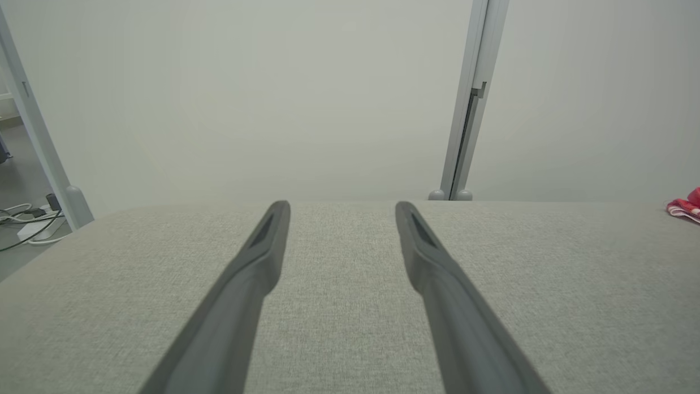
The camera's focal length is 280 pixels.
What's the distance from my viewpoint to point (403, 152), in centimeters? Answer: 66.3 cm
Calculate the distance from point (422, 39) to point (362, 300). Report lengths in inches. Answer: 20.9 in
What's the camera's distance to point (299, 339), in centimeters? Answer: 20.5 cm
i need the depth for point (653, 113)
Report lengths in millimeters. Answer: 605 mm
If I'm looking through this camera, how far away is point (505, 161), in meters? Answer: 0.673 m
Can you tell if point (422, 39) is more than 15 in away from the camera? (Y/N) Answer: Y
